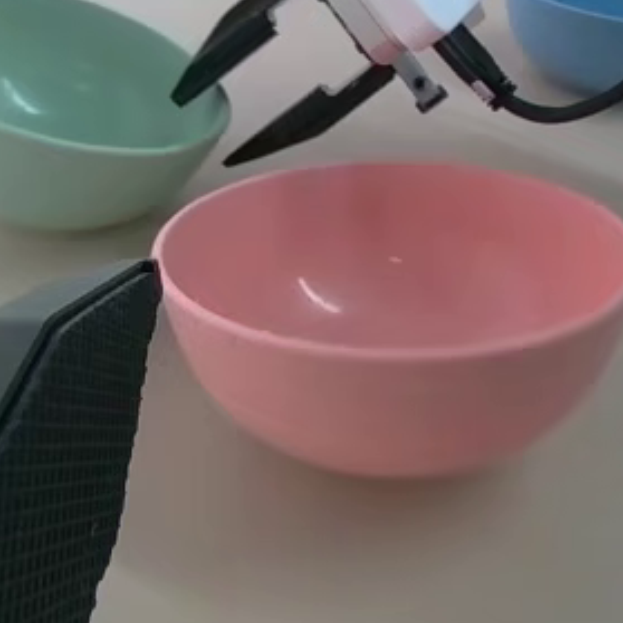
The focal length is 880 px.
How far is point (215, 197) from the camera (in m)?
0.28
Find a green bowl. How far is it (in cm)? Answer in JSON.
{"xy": [18, 94], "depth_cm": 36.7}
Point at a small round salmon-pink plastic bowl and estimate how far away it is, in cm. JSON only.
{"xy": [387, 318], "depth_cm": 29.8}
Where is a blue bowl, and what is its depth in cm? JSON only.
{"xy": [590, 39], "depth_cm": 46.9}
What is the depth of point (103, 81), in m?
0.38
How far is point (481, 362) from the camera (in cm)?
19.2
